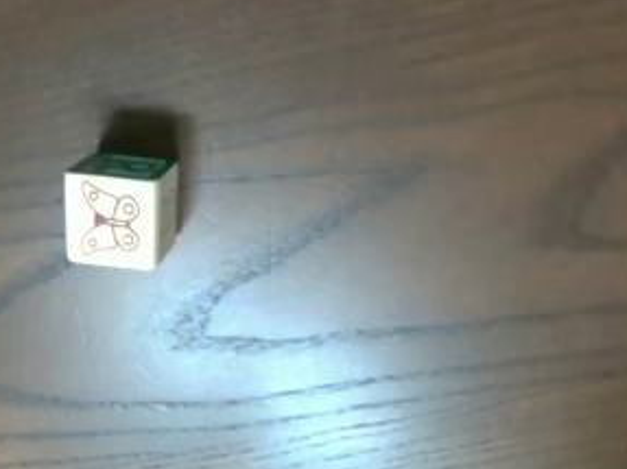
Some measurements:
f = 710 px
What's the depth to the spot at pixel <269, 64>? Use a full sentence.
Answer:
The distance from the camera to the spot at pixel <269, 64> is 9.3 inches.
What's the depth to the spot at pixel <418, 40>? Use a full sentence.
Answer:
The distance from the camera to the spot at pixel <418, 40> is 9.1 inches.
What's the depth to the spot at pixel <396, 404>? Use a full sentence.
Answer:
The distance from the camera to the spot at pixel <396, 404> is 10.9 inches.
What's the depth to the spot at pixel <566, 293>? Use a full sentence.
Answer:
The distance from the camera to the spot at pixel <566, 293> is 10.1 inches.
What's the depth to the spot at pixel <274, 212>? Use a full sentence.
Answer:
The distance from the camera to the spot at pixel <274, 212> is 10.0 inches.
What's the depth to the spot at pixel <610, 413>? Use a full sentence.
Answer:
The distance from the camera to the spot at pixel <610, 413> is 10.7 inches.
